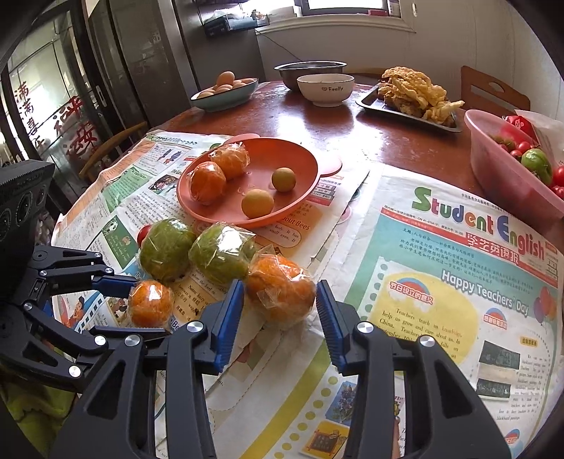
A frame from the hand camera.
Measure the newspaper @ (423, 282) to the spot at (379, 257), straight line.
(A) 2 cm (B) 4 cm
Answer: (B) 4 cm
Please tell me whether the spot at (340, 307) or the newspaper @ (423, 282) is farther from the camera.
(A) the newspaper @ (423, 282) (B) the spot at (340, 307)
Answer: (A) the newspaper @ (423, 282)
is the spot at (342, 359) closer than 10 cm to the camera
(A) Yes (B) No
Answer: (A) Yes
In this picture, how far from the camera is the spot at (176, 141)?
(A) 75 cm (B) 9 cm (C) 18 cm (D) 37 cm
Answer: (D) 37 cm
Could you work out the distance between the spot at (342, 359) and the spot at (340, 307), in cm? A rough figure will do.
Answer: 3 cm.
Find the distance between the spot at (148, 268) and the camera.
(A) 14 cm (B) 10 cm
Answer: (A) 14 cm
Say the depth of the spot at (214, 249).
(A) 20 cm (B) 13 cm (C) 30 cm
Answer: (B) 13 cm
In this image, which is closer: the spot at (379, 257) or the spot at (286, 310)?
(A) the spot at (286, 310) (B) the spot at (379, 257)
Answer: (A) the spot at (286, 310)
